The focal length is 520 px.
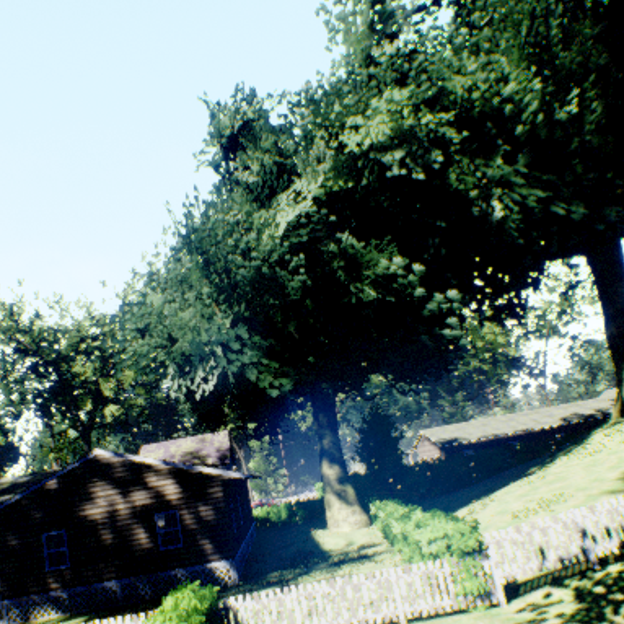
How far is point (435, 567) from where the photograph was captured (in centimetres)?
1262

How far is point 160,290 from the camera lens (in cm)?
3086

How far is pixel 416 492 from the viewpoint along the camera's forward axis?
45.6 metres

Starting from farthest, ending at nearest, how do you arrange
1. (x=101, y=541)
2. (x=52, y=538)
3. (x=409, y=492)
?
(x=409, y=492), (x=52, y=538), (x=101, y=541)

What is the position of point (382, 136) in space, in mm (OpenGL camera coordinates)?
(2752, 7115, -23805)

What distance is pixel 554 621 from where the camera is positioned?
36.2ft

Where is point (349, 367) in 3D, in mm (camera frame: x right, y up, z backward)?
(1801, -2993, -26876)

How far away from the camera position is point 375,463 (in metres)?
45.0

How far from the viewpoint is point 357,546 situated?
2528 centimetres

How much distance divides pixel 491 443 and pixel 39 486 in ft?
159

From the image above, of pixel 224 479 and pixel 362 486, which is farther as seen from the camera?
pixel 362 486

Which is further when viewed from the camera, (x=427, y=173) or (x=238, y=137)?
(x=238, y=137)

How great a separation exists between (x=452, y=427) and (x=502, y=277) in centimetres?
3333

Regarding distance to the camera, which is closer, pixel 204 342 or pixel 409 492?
pixel 204 342

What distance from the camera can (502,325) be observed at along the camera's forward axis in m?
36.1

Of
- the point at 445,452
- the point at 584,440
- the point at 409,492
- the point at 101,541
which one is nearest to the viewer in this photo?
the point at 101,541

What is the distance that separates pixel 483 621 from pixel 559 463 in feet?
58.1

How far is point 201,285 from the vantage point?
29.0 meters

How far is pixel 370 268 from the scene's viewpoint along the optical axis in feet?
73.9

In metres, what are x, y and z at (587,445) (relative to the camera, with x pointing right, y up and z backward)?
(13.85, -7.01, -27.44)

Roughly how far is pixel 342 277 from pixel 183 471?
35.5 feet

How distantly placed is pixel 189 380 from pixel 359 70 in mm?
17516

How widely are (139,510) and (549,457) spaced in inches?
899
